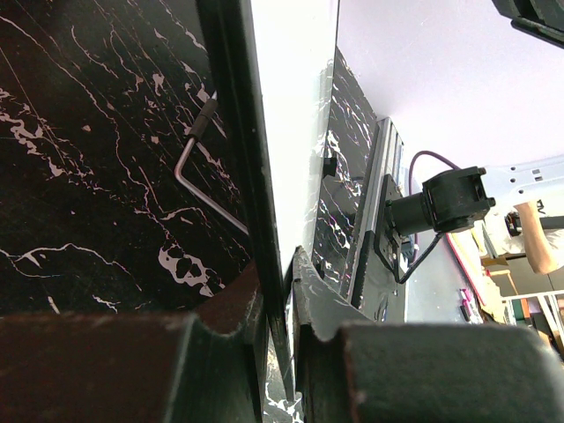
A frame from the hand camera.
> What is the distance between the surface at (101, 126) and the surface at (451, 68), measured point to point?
Approximately 0.682 m
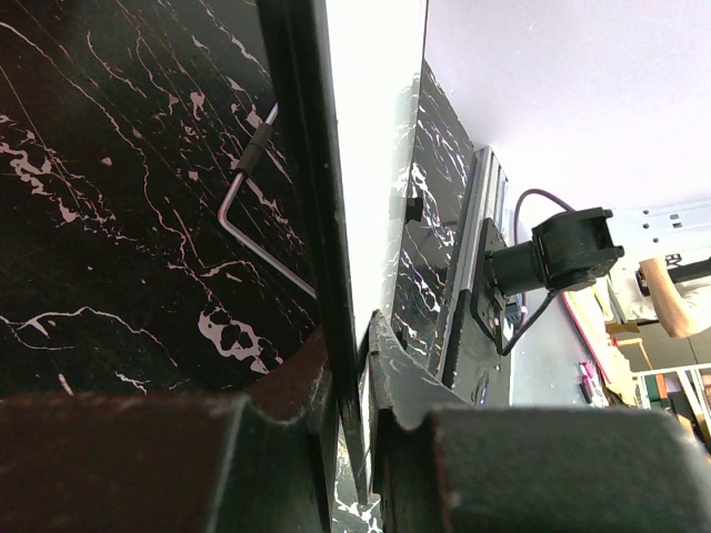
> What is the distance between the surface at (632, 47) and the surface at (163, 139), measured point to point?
Approximately 0.679 m
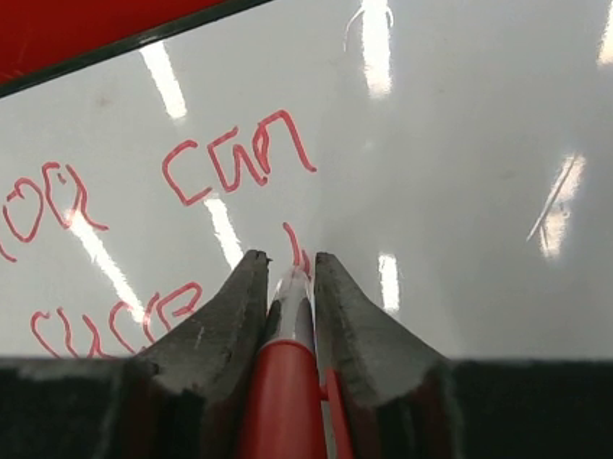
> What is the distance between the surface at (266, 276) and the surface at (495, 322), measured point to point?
Approximately 0.113 m
